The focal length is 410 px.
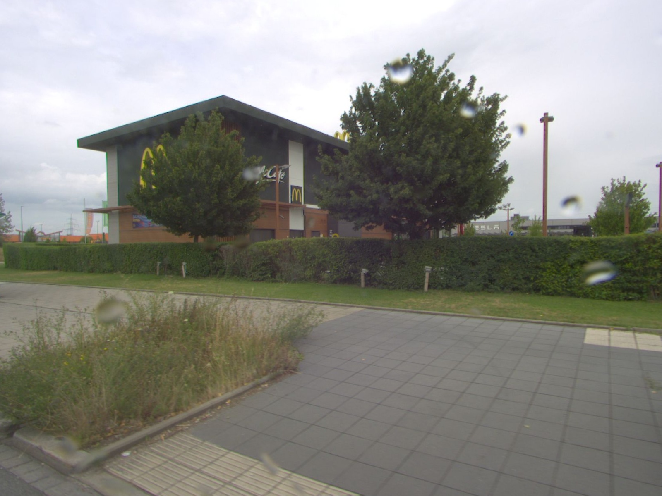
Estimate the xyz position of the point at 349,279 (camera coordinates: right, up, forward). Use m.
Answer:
(0.61, -0.99, 13.07)

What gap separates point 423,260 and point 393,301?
246 cm

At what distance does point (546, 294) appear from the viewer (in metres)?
9.43

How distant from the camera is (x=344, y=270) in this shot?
12567 millimetres

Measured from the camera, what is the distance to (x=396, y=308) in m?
7.88

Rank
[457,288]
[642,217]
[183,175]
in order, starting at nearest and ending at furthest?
[457,288] < [183,175] < [642,217]

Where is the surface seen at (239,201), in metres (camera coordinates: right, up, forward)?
(-3.88, 1.90, 17.54)

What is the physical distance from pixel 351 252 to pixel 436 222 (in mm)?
2859

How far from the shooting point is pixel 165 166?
16574mm

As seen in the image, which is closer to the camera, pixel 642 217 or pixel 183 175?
pixel 183 175

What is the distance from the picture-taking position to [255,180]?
18027 millimetres

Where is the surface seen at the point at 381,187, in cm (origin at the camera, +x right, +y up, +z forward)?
(120, 137, 958)

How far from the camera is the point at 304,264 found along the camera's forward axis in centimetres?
1366

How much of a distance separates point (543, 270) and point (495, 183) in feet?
7.76

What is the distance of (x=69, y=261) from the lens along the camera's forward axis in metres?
23.0

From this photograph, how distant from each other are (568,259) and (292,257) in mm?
8610

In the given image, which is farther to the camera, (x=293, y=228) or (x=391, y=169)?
(x=293, y=228)

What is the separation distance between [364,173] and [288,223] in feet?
66.0

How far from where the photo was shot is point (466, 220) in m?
11.4

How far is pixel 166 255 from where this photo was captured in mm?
18129

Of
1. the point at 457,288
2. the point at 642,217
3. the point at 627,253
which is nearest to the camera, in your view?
the point at 627,253

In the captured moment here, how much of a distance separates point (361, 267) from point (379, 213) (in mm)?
2461
